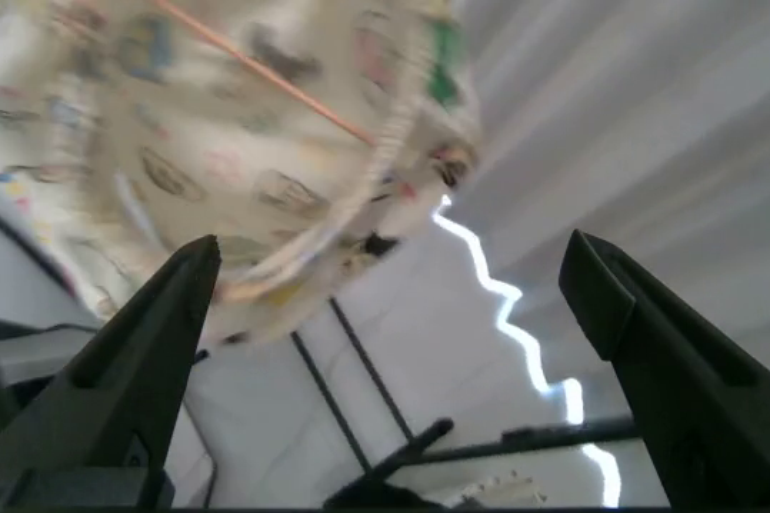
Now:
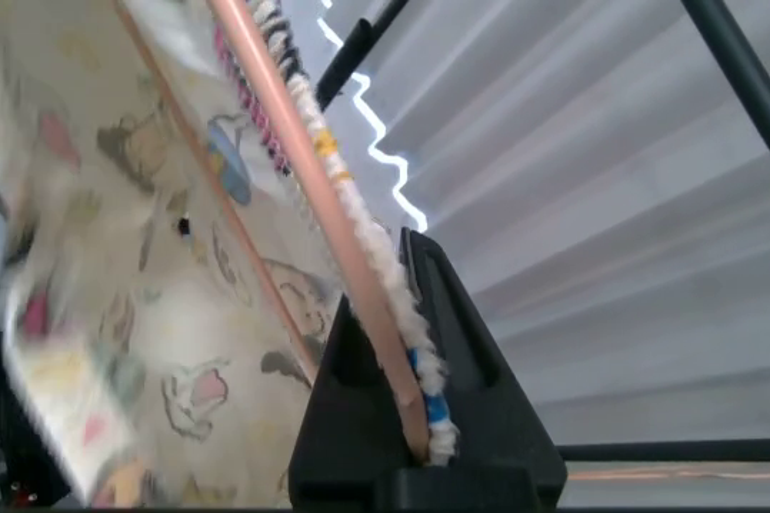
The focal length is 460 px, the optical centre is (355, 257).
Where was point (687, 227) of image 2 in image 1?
[745, 151]
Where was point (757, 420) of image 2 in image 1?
out of view
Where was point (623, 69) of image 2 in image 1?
out of view
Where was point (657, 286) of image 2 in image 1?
[719, 221]
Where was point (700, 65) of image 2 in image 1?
out of view
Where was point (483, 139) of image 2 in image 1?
[498, 97]
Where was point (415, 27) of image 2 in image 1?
out of view
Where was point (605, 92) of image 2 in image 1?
[627, 20]
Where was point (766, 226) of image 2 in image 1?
out of view
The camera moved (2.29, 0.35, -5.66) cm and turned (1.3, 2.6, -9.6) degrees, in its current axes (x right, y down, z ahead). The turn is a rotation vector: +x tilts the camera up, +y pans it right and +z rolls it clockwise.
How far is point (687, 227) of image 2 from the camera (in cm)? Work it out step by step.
In image 1: (745, 151)
Lens distortion: too large to triangulate
Estimated depth ~ 89.3 cm
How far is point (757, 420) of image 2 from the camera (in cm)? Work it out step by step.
In image 1: out of view, so can't triangulate
Estimated depth ~ 85.2 cm
